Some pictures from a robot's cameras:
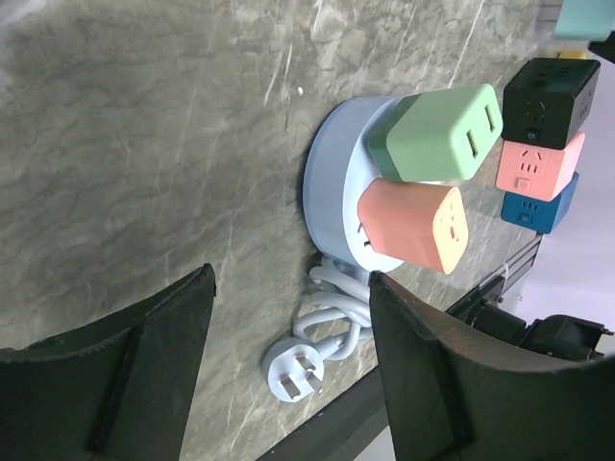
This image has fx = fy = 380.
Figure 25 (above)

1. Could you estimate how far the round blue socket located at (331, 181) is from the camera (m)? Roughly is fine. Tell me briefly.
It's about 0.18 m away.
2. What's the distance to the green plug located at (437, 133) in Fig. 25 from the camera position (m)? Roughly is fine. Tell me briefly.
0.15 m or so.
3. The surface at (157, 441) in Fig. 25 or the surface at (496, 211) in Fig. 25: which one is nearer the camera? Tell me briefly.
Should be the surface at (157, 441) in Fig. 25.
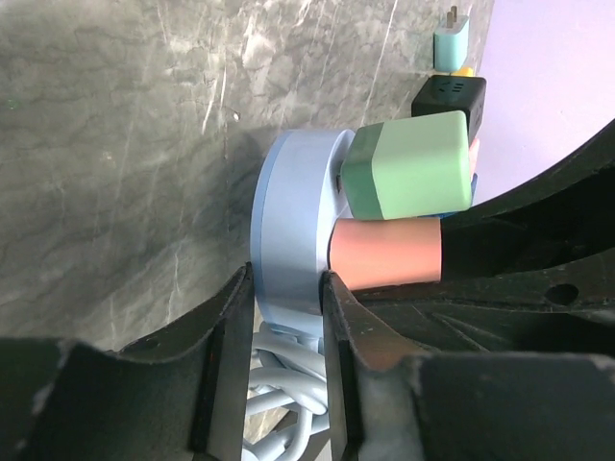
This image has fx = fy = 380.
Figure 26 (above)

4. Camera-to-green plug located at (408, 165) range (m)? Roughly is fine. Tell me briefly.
I'd say 0.13 m.
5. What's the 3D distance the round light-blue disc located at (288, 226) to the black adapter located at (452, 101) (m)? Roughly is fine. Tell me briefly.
Approximately 0.30 m.
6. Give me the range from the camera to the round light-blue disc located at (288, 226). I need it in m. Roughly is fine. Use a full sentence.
The round light-blue disc located at (288, 226) sits about 0.14 m away.
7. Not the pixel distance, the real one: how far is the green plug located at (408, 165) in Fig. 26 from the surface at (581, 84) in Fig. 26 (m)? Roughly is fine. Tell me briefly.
Just about 0.63 m.
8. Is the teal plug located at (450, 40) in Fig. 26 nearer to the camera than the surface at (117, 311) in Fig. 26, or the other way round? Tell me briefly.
The surface at (117, 311) in Fig. 26 is closer.
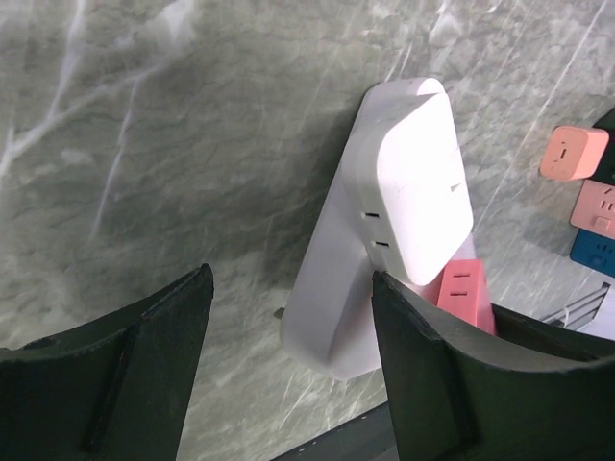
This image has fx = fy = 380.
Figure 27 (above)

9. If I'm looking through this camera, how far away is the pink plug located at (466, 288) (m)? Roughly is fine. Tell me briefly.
The pink plug located at (466, 288) sits about 0.17 m away.
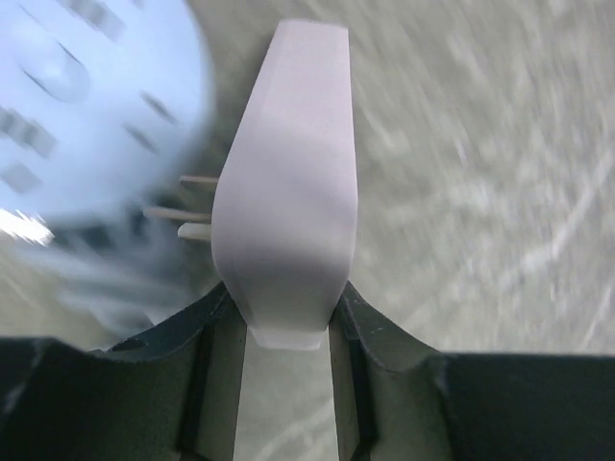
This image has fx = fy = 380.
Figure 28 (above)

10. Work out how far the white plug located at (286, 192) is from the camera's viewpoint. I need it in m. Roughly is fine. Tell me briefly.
Roughly 0.08 m from the viewpoint.
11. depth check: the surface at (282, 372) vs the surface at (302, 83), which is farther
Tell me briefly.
The surface at (282, 372) is further away.
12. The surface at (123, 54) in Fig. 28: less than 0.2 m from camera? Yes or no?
yes
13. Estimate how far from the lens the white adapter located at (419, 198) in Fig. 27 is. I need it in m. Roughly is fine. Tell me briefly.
The depth is 0.13 m.
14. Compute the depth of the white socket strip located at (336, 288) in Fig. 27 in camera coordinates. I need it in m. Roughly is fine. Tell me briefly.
It's 0.15 m away.
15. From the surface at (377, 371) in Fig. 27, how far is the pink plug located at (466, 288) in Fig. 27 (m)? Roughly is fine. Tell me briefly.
My estimate is 0.16 m.
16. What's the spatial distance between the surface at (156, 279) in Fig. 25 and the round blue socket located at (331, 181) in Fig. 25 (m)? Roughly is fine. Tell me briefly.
My estimate is 0.09 m.
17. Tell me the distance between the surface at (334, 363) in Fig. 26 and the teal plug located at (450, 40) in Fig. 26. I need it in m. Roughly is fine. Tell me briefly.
They're about 0.40 m apart.
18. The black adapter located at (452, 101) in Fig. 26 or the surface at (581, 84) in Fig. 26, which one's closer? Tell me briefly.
It's the black adapter located at (452, 101) in Fig. 26.
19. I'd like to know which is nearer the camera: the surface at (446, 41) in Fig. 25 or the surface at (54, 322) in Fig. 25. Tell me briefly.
The surface at (54, 322) in Fig. 25 is closer.
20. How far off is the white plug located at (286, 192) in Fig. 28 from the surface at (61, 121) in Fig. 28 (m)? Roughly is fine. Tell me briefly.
Just about 0.09 m.
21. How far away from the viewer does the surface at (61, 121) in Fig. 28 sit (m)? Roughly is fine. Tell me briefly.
0.12 m, roughly.
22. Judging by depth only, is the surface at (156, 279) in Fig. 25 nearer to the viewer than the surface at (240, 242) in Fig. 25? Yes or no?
yes
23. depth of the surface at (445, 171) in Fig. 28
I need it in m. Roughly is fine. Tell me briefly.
Roughly 0.24 m.
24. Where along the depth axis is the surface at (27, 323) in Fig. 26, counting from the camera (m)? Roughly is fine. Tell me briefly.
Looks like 0.13 m.
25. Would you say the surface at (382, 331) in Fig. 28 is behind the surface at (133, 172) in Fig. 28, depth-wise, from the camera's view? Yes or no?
no
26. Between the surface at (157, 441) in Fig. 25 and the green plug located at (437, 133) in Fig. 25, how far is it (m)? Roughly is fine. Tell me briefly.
Estimated: 0.14 m.
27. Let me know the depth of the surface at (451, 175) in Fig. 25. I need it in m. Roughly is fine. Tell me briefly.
Somewhere near 0.16 m.
